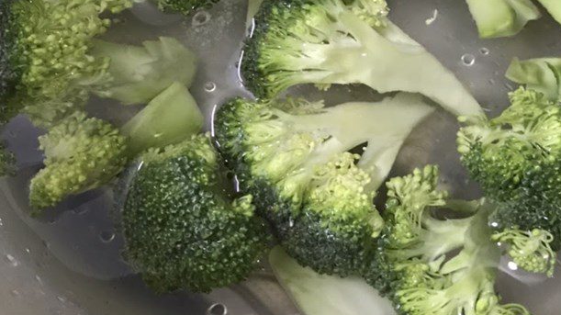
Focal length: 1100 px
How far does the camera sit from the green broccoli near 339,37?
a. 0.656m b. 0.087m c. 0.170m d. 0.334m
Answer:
d
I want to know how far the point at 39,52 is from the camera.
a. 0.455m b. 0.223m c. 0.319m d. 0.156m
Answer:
c
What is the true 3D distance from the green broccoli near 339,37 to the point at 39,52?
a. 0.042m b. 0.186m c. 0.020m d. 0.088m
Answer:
d
